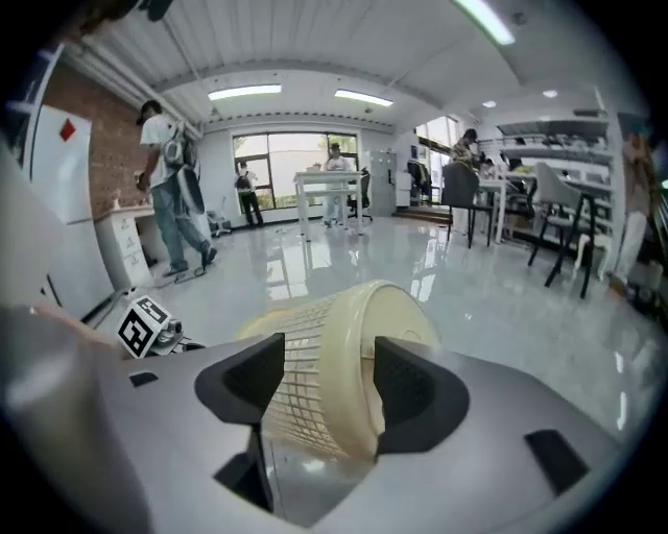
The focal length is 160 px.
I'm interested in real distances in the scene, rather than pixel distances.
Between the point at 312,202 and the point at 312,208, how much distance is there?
15.9 cm

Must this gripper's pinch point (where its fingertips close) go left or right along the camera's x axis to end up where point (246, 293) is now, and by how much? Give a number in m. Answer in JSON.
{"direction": "left", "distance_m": 0.443}

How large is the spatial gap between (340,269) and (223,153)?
4.374 meters

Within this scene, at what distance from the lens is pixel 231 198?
3.463m

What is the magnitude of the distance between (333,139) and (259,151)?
6.880ft

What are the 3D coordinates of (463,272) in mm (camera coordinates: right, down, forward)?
(858, 65, 842)

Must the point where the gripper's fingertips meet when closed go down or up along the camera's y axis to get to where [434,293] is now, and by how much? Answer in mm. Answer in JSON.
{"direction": "down", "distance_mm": 97}

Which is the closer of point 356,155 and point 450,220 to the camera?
point 450,220

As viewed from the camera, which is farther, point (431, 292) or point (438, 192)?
point (438, 192)

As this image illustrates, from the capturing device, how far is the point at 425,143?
451.4 centimetres

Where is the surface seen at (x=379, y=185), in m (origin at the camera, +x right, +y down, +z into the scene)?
(1.346, -2.144, 4.016)

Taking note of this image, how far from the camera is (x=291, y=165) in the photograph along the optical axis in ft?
12.699

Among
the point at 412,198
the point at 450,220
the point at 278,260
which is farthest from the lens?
the point at 412,198

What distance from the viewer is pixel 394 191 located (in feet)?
13.800

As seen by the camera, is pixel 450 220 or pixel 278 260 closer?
pixel 278 260

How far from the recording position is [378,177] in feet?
12.933

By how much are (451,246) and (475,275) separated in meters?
0.696

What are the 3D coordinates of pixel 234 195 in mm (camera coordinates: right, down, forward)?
(-2436, -1700, 3475)

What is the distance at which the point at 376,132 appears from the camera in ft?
12.822

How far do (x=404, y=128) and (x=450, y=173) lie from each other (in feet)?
12.991

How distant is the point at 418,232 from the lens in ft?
6.840

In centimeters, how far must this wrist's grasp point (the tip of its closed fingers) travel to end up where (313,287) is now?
72.2

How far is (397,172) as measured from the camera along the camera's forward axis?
400.5 centimetres

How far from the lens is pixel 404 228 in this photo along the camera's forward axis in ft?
7.694

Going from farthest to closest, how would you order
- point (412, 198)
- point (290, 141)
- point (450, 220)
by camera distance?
point (412, 198), point (290, 141), point (450, 220)

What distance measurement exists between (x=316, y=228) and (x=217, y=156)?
10.821 feet

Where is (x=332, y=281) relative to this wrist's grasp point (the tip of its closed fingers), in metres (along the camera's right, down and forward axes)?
(0.017, 0.050, 0.772)
